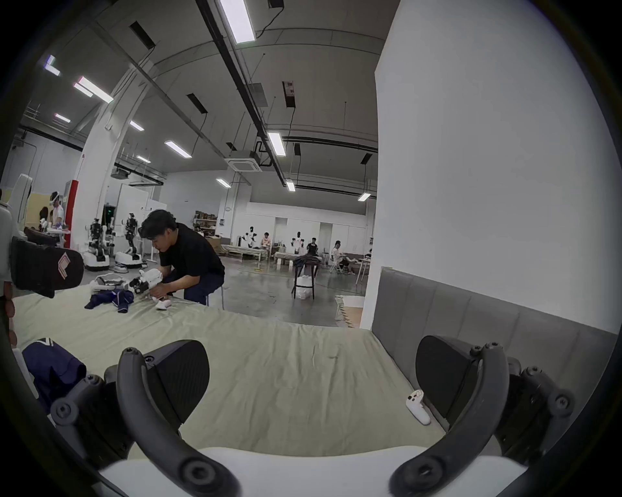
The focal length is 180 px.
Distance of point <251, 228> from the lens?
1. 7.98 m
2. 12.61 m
1. 7.98 m
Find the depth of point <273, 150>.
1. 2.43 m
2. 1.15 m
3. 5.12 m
3. 5.12 m
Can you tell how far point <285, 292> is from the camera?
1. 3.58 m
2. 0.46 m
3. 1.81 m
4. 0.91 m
1. 3.58 m
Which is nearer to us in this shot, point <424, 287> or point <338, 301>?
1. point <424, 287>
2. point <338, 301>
1. point <424, 287>
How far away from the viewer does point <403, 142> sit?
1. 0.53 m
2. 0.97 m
2. 0.97 m
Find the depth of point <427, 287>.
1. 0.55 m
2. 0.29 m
1. 0.55 m
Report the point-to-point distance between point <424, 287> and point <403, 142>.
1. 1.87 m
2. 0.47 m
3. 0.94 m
3. 0.94 m
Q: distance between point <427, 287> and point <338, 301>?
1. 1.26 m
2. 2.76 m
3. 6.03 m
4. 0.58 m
2. 2.76 m
